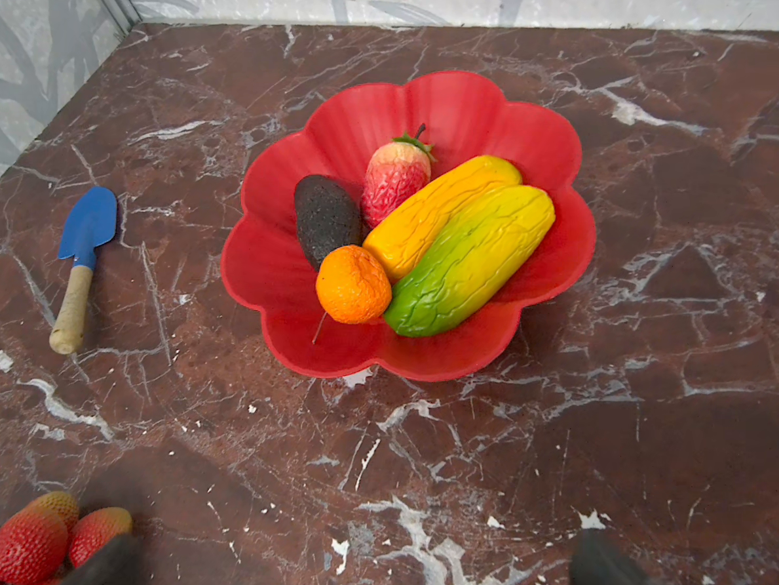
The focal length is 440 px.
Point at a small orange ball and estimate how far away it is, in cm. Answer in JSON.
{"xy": [352, 283], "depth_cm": 27.4}
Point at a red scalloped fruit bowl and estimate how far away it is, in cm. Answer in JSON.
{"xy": [462, 108], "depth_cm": 35.5}
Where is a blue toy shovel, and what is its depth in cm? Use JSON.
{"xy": [90, 220], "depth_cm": 46.4}
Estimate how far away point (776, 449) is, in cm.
23.1
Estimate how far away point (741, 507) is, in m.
0.224
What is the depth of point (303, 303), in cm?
32.9
